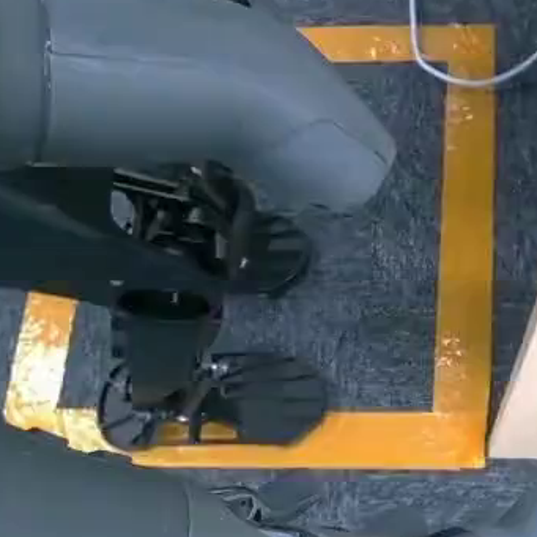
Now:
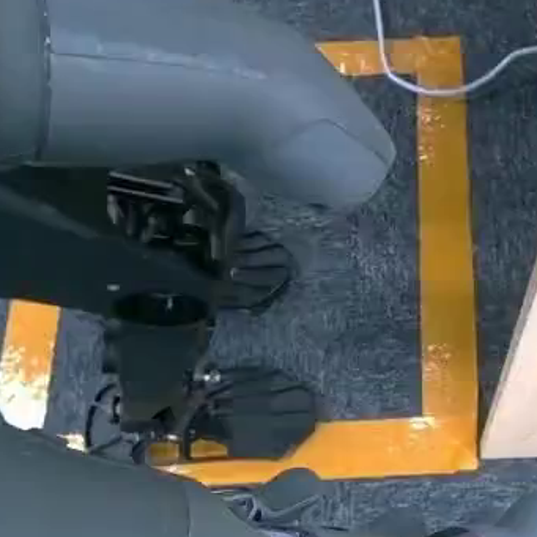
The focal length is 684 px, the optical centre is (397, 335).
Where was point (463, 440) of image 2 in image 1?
[472, 437]
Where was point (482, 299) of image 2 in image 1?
[500, 297]
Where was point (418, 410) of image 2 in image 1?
[428, 404]
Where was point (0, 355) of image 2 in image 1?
[21, 326]
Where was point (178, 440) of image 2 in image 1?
[188, 422]
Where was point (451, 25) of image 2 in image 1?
[486, 13]
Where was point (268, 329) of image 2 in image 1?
[283, 315]
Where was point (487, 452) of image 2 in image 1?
[495, 451]
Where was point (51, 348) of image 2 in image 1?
[70, 322]
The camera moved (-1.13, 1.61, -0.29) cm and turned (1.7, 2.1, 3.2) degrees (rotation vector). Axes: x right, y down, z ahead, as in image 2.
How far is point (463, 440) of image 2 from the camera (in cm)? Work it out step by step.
In image 1: (472, 437)
Lens distortion: small
Without the rotation = (472, 437) rotated by (-1.7, -2.1, -3.2) degrees = (453, 454)
Parallax in y = 454 - 440 = 14 px
Pixels from centre = 454 - 335 = 119 px
Depth = (focal length × move down - pixels from centre × move ahead) / parallax = (684 × 1.61 - 119 × (-0.29)) / 14 = (1101.24 - (-34.51)) / 14 = 1135.75 / 14 = 81.1 cm
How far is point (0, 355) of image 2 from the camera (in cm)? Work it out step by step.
In image 1: (21, 326)
Lens distortion: small
Without the rotation = (21, 326) rotated by (-1.7, -2.1, -3.2) degrees = (-12, 368)
Parallax in y = 368 - 355 = 13 px
Pixels from centre = 368 - 335 = 33 px
Depth = (focal length × move down - pixels from centre × move ahead) / parallax = (684 × 1.61 - 33 × (-0.29)) / 13 = (1101.24 - (-9.57)) / 13 = 1110.81 / 13 = 85.4 cm
